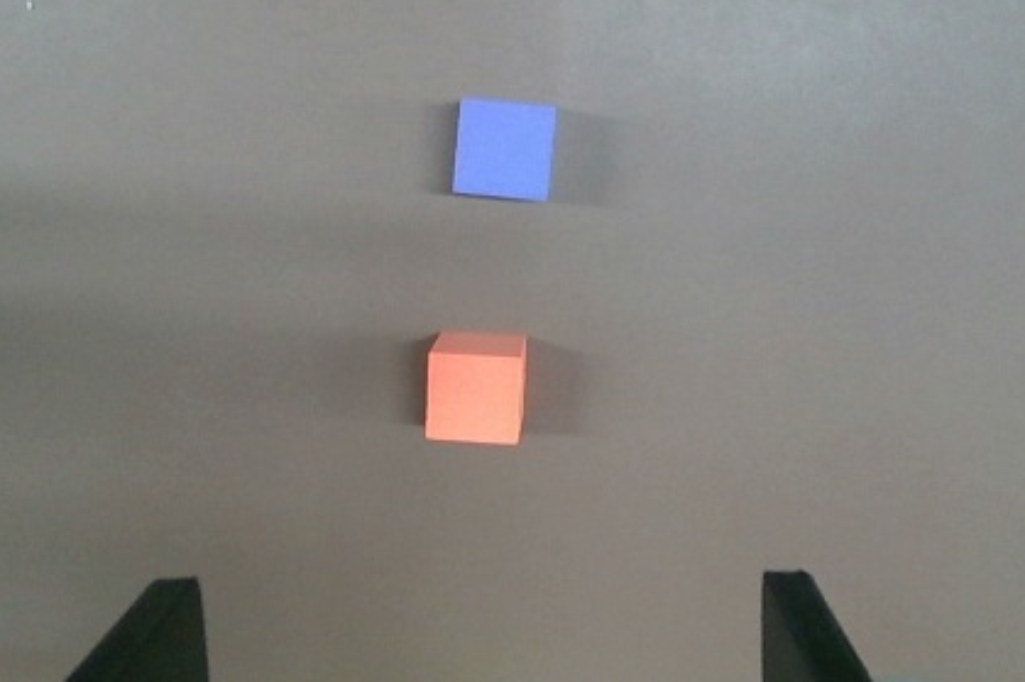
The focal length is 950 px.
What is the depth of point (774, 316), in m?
0.671
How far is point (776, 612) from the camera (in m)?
0.140
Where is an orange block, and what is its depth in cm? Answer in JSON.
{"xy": [473, 365], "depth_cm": 62.5}
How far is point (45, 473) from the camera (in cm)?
70.7
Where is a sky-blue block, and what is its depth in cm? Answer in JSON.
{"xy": [505, 138], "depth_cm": 59.6}
